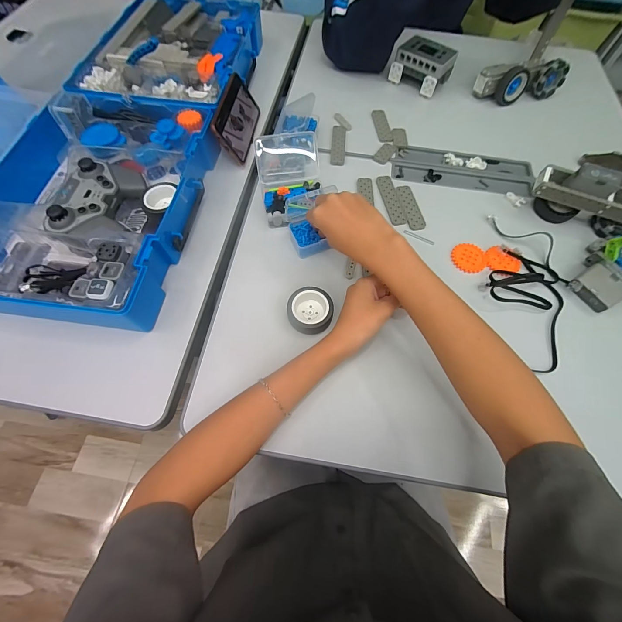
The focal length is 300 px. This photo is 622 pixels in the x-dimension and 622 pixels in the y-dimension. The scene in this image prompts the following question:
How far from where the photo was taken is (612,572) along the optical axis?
17.9cm

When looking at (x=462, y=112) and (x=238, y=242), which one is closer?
(x=238, y=242)

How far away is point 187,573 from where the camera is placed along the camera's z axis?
0.230 metres

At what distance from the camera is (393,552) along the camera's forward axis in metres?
0.339

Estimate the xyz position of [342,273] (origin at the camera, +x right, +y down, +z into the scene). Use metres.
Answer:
(0.046, -0.055, 0.433)

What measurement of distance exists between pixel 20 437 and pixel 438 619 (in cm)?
115.2

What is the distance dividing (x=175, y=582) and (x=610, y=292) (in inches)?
22.75

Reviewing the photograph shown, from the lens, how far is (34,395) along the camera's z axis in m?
0.896

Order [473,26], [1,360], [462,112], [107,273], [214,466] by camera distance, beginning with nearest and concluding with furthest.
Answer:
[214,466] → [107,273] → [462,112] → [1,360] → [473,26]

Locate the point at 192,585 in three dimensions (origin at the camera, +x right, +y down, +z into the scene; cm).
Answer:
(-9.1, 21.1, 23.0)

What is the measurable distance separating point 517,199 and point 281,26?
2.218 ft

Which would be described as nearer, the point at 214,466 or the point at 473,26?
the point at 214,466

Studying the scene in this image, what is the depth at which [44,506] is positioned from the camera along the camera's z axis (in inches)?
31.70

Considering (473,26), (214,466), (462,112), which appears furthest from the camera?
(473,26)

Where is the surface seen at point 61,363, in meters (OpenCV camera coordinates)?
(-0.788, 0.165, 0.944)

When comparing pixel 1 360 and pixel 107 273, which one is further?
pixel 1 360

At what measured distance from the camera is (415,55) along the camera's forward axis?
1.897ft

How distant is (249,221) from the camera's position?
472mm

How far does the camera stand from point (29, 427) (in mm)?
900

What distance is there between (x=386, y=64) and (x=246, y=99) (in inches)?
12.56

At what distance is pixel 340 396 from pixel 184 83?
58.5 centimetres

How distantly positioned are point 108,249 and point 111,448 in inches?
31.09

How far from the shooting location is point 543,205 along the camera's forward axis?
1.570 feet
